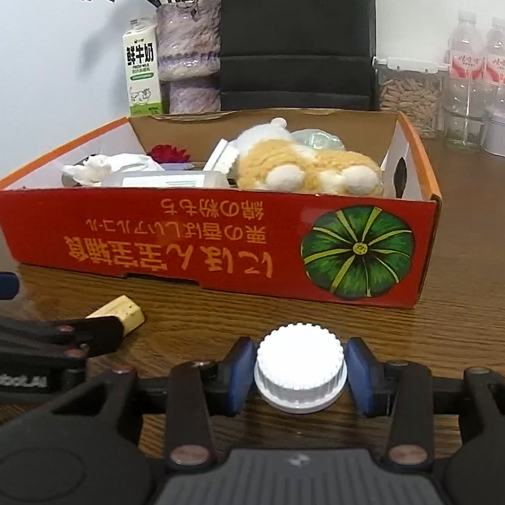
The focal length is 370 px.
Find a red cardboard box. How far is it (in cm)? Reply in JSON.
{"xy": [298, 246], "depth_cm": 19.7}
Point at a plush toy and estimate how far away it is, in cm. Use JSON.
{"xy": [270, 162], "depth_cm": 23.0}
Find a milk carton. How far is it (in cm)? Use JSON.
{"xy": [138, 41], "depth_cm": 58.4}
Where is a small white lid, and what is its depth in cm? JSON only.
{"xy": [301, 369], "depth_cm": 13.3}
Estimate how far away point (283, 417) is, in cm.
15.3
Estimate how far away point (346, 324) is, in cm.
20.5
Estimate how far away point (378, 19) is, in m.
0.555
